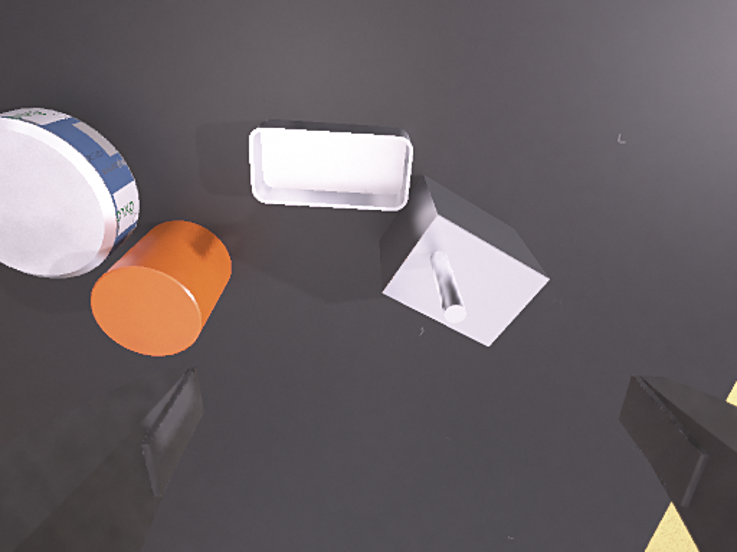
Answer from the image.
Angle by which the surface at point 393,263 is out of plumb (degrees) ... 1
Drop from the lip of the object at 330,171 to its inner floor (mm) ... 21
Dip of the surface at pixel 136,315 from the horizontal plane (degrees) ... 0
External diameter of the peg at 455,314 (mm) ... 8
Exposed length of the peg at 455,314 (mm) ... 46
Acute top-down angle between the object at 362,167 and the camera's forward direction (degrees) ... 86
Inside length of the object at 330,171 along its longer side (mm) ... 77
